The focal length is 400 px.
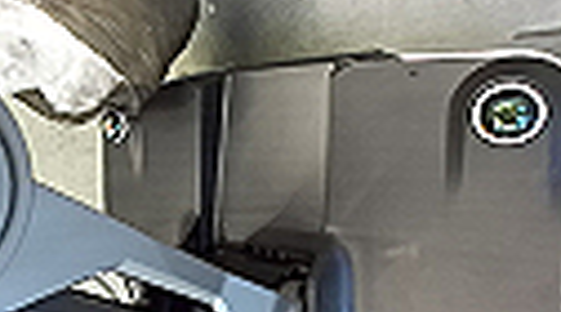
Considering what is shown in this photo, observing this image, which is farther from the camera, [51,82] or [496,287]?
[51,82]

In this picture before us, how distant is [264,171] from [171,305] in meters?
0.202

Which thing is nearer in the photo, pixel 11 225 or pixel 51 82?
pixel 11 225

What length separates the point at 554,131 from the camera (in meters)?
0.331

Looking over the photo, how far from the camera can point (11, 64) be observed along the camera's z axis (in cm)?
43.4

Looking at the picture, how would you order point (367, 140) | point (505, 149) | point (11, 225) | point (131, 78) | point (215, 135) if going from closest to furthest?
point (11, 225) → point (505, 149) → point (367, 140) → point (131, 78) → point (215, 135)

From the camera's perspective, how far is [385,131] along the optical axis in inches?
16.02

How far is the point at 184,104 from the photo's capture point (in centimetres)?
56.5

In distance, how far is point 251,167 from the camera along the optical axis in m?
0.550

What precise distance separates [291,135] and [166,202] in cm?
22.1

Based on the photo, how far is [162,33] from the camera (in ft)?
1.781

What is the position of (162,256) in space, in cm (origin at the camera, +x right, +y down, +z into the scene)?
(-8.6, 7.3, 29.0)

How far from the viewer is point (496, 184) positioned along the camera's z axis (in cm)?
35.8

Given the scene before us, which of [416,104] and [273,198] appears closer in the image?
[416,104]

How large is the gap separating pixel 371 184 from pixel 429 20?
343 millimetres

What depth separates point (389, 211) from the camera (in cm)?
40.8

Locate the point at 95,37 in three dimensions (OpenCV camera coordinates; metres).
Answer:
(-0.208, -0.133, 0.453)

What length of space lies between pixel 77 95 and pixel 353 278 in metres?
0.377

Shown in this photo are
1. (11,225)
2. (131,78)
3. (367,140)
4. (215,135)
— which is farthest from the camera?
(215,135)

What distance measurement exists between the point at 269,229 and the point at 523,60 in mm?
341

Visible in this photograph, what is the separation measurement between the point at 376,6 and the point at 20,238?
0.614 metres

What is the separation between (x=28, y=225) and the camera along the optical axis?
0.665 feet

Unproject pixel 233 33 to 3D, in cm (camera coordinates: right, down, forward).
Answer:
(-9.4, -24.6, 81.2)
